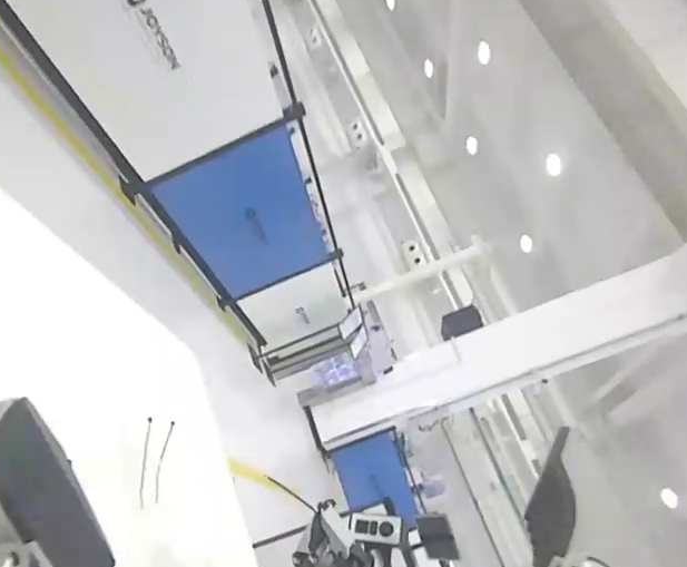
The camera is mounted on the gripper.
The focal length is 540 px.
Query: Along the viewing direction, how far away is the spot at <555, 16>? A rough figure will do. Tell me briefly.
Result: The distance from the camera to the spot at <555, 16> is 439 cm.
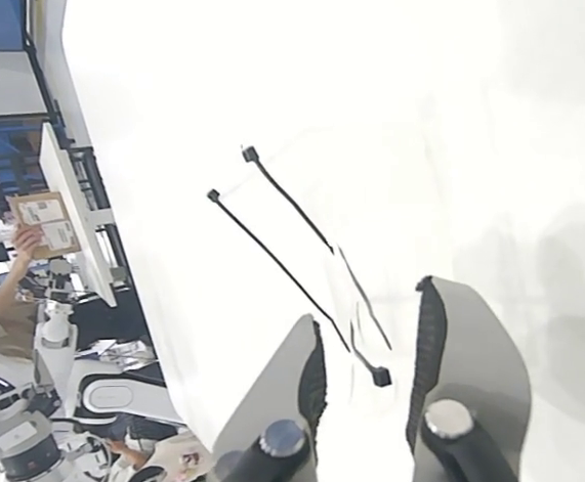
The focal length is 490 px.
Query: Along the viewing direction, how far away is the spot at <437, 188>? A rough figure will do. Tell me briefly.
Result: The distance from the camera to the spot at <437, 188> is 15 cm.
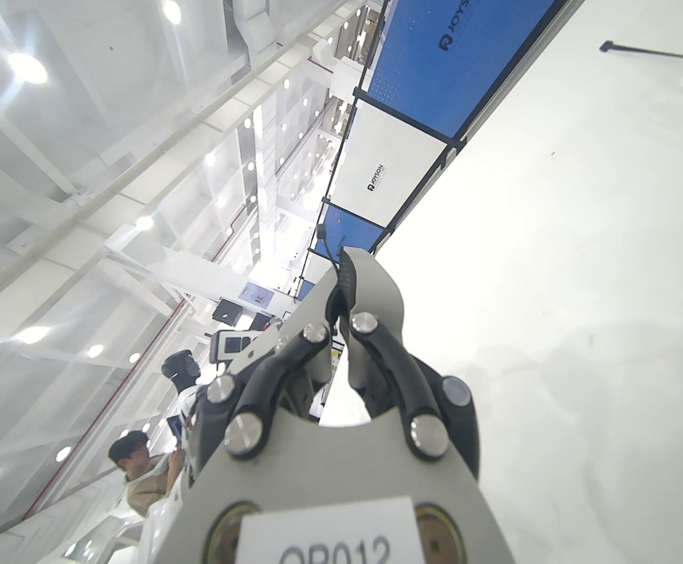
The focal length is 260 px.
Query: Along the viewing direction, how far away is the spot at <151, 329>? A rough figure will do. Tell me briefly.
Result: The distance from the camera to the spot at <151, 329> is 781 cm.
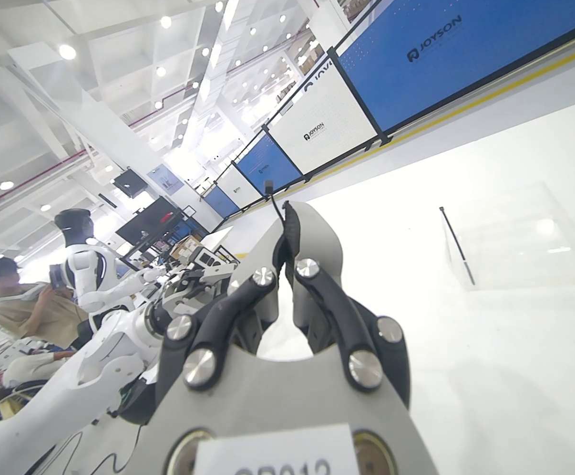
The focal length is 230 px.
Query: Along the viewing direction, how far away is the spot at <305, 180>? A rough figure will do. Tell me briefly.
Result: The distance from the camera to the spot at <305, 180> is 329 cm.
